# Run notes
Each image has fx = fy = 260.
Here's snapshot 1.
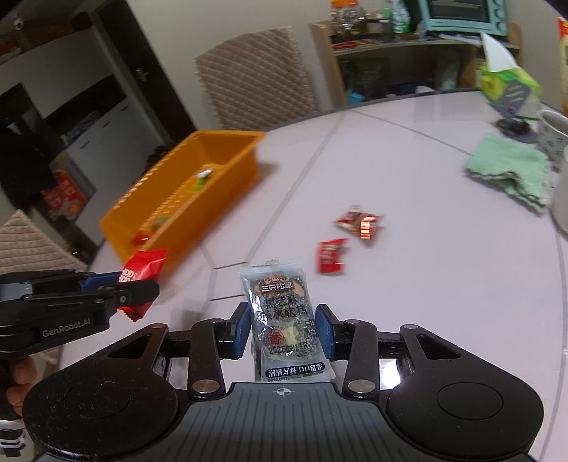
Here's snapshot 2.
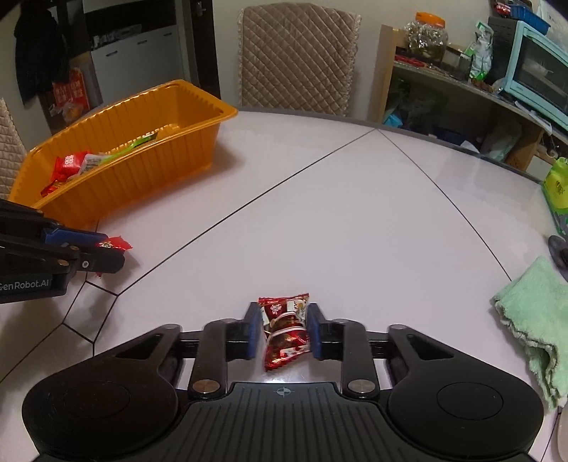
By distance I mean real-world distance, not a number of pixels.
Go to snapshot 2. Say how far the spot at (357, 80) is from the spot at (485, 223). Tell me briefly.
Approximately 1.005 m.
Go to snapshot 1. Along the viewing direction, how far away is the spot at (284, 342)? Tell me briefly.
0.128 m or so.
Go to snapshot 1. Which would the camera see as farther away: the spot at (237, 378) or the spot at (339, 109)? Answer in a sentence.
My answer is the spot at (339, 109).
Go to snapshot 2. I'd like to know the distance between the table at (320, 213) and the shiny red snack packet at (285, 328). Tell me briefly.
approx 0.130 m
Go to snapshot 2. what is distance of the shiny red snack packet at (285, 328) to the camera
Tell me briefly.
Estimated at 0.132 m.
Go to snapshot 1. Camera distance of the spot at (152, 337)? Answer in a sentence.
It's 0.077 m away.
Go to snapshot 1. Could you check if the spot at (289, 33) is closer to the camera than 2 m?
yes
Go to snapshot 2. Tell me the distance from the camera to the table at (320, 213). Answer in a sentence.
The camera is 0.236 m from the table at (320, 213).
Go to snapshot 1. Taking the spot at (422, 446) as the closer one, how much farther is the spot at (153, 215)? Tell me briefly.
0.425 m.
